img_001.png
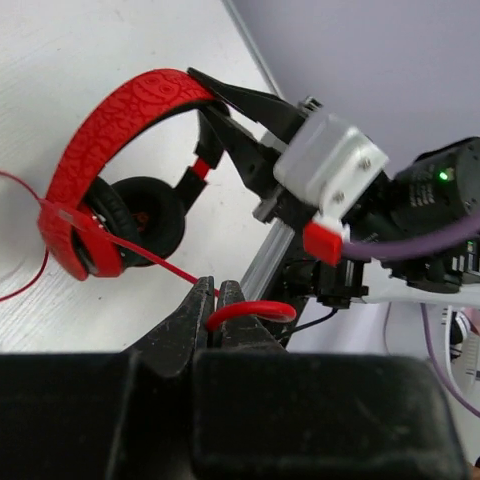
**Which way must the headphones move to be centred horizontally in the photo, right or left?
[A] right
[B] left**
[A] right

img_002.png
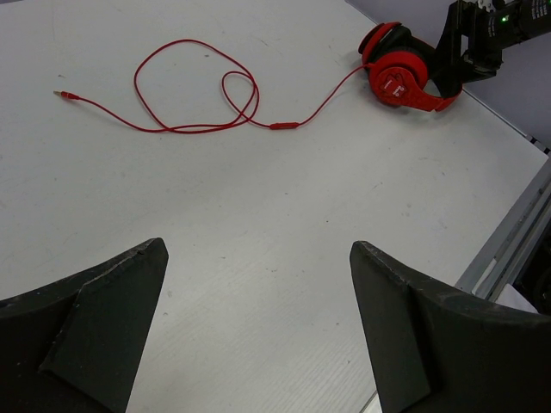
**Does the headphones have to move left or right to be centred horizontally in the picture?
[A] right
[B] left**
[B] left

